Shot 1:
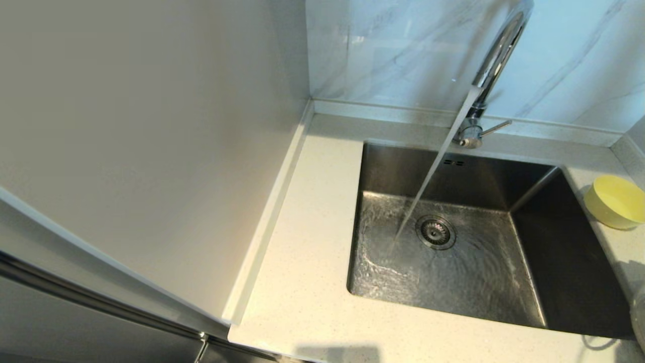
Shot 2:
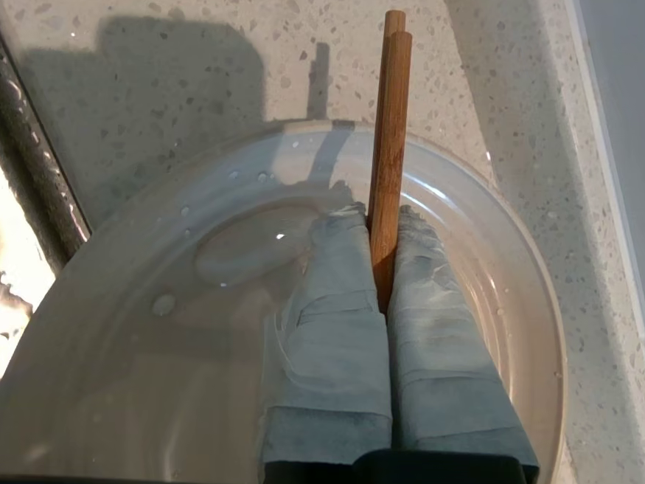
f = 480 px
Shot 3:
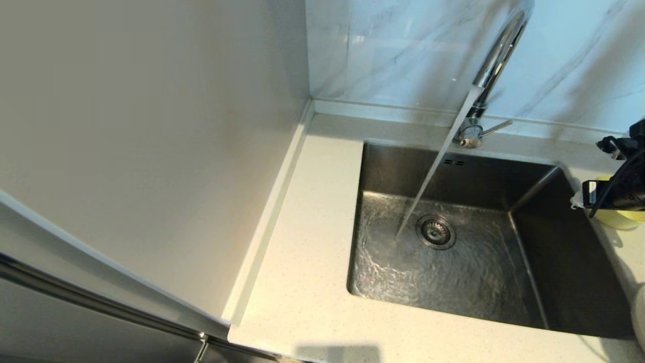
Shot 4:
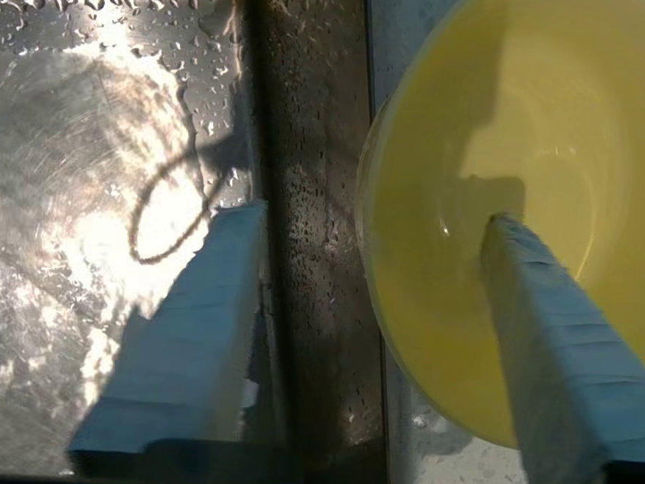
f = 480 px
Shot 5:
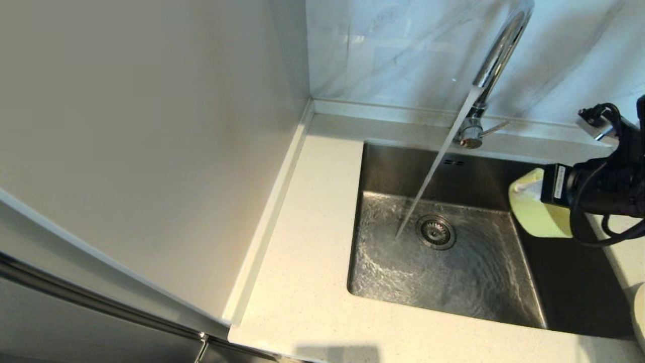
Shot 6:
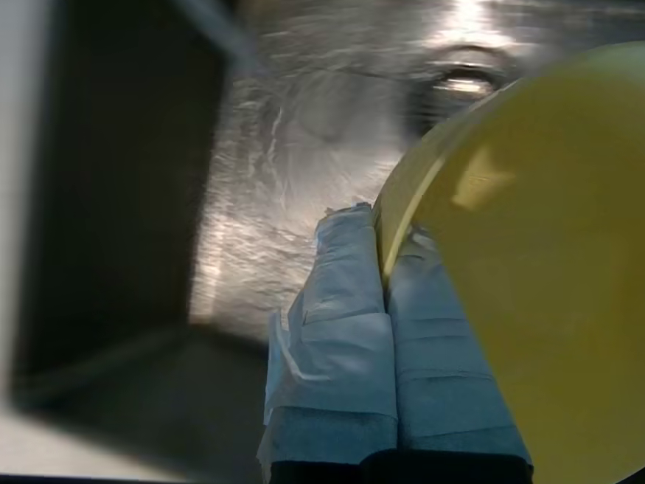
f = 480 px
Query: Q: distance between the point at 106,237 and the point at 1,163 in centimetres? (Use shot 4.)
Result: 8.4 cm
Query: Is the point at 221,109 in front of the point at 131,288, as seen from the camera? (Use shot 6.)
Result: No
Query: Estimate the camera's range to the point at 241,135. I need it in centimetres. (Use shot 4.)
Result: 36.0 cm
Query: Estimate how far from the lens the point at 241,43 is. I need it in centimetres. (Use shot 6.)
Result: 49.8 cm
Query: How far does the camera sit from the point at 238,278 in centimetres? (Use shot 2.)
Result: 15.7 cm
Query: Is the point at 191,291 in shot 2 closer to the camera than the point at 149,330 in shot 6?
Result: Yes
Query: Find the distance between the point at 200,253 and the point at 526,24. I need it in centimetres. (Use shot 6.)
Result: 38.7 cm
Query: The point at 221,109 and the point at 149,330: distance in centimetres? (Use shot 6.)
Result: 23.9 cm
